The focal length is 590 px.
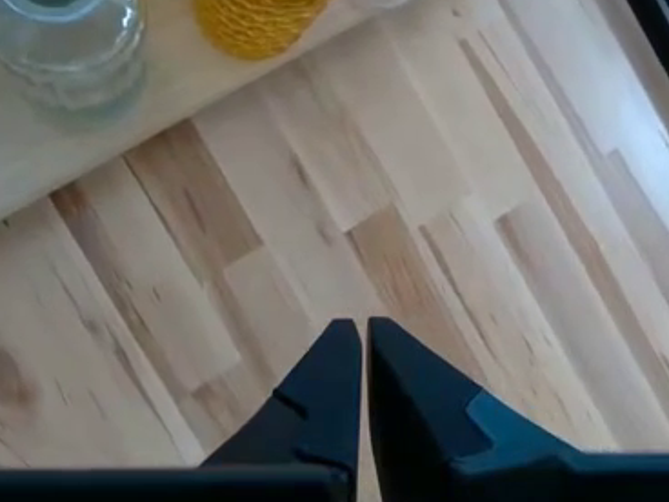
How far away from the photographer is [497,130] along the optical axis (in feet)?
1.291

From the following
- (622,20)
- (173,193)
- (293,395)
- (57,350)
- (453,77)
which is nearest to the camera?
(293,395)

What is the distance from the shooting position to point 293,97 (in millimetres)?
354

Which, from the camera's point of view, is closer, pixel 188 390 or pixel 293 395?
pixel 293 395

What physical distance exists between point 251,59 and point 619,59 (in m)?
0.279

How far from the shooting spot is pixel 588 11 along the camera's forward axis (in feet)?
1.387

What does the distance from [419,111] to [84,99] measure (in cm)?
21.0

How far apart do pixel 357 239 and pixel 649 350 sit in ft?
0.730

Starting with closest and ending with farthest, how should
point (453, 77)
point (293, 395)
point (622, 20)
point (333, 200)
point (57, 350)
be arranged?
point (293, 395) → point (57, 350) → point (333, 200) → point (453, 77) → point (622, 20)

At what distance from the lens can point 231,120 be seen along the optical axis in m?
0.342

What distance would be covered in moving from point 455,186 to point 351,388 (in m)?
0.320

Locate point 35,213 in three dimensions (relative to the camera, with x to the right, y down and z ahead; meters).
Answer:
(-0.160, -0.020, 0.306)

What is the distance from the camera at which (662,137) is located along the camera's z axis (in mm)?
433

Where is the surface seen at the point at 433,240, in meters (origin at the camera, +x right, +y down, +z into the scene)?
(0.061, -0.006, 0.373)

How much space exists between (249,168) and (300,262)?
0.063 metres

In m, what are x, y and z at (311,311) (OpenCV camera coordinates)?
(-0.014, 0.035, 0.346)

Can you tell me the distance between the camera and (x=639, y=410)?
0.407 metres

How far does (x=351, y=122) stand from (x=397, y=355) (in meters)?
0.292

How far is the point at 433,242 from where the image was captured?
0.373 metres

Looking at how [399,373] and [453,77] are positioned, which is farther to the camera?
[453,77]

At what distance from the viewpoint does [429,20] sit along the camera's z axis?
38.6cm

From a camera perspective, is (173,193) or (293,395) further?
(173,193)

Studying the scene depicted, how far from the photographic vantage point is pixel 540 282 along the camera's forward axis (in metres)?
0.394
